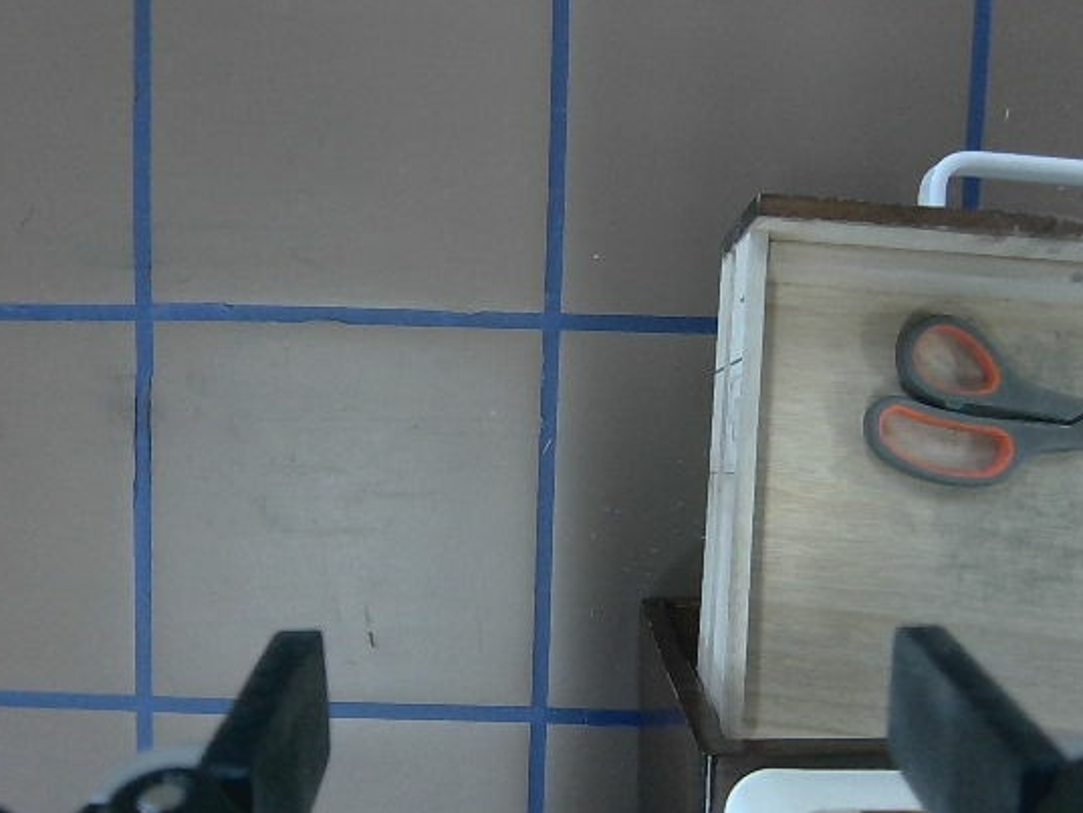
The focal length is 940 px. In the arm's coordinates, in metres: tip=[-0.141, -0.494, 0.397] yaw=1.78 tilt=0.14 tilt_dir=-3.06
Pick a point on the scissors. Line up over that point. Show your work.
Scissors: at (979, 420)
Where the gripper would land: (565, 430)
Error right in the image ≈ 0.187 m
Error up in the image ≈ 0.013 m
Image right, in the arm's axes = (cos(yaw), sin(yaw)) = (cos(1.78), sin(1.78)) = (-0.208, 0.978)
Image up, in the arm's axes = (-sin(yaw), cos(yaw)) = (-0.978, -0.208)
Move = error right × image right + error up × image up = 0.187 × (-0.208, 0.978) + 0.013 × (-0.978, -0.208) = (-0.052, 0.180) m
Target = tip + move = (-0.141, -0.494) + (-0.052, 0.180) = (-0.193, -0.314) m
Distance to move = √((-0.052)² + 0.180²) = 0.187 m
Already lined up (within 0.02 m)? 0.187 ≥ 0.02, so no
